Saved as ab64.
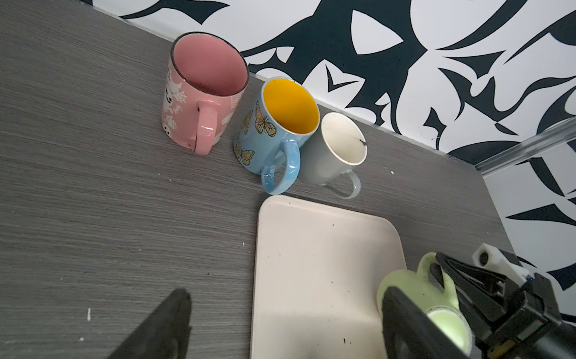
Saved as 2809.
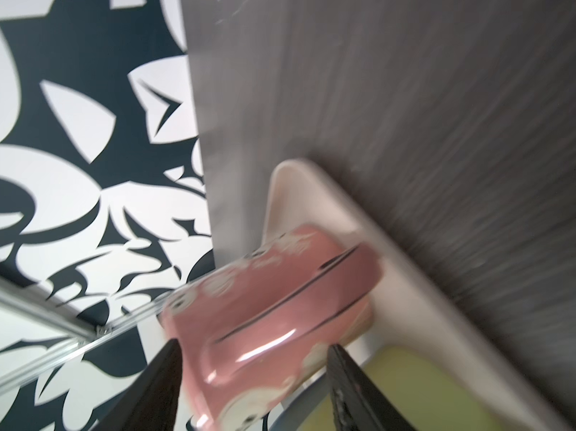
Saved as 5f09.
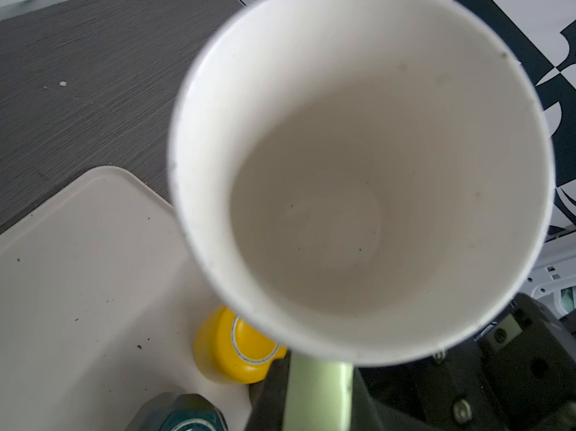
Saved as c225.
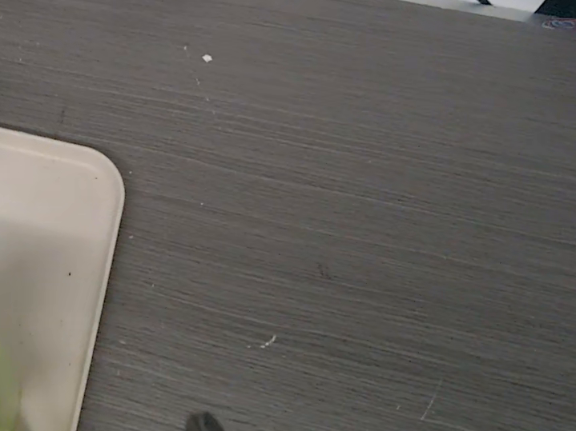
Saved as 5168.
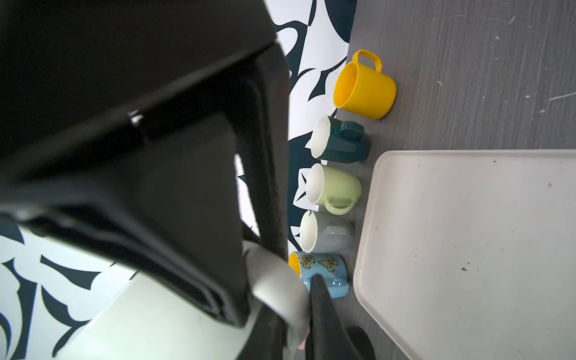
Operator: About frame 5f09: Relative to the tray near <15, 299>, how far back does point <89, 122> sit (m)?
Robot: 0.103 m
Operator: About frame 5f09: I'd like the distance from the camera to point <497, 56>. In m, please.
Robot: 0.066 m
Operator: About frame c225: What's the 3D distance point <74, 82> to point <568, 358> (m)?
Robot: 0.355 m
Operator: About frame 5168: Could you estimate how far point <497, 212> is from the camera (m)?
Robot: 0.225 m
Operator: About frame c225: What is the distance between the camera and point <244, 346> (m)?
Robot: 0.350 m
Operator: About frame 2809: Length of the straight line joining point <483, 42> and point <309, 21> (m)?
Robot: 0.078 m
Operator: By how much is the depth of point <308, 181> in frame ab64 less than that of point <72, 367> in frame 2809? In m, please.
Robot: 0.199 m
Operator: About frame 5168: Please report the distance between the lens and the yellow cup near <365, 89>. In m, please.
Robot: 0.366 m
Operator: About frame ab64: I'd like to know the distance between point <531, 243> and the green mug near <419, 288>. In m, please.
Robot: 0.621 m
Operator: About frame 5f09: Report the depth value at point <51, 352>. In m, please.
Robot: 0.325 m
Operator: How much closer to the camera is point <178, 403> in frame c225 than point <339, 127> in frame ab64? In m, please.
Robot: 0.053 m
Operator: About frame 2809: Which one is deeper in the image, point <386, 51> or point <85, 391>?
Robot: Point <85, 391>
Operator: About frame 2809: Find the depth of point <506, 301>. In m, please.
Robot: 0.100 m
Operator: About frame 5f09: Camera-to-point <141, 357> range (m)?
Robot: 0.354 m
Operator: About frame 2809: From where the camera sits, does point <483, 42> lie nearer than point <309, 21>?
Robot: Yes
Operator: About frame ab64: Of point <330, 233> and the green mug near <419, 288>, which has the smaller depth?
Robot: The green mug near <419, 288>
